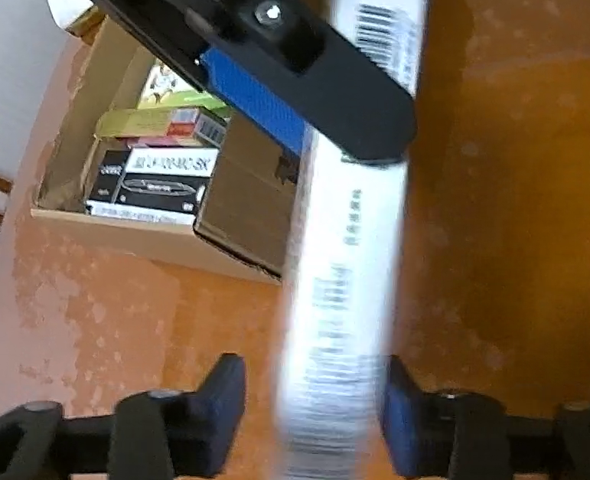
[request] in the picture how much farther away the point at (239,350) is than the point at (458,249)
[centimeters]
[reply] 7.4 cm
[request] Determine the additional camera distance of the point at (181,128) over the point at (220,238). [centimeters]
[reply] 8.0 cm
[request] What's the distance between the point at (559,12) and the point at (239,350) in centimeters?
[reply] 30.4 cm
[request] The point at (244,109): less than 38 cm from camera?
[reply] yes
